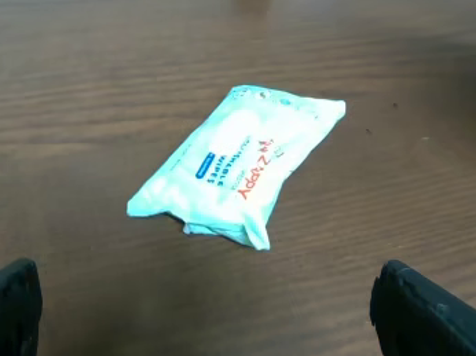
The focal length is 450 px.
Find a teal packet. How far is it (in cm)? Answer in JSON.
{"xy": [215, 186], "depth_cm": 24.5}
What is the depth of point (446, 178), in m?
0.279
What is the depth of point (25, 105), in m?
0.328
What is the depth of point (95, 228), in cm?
25.2
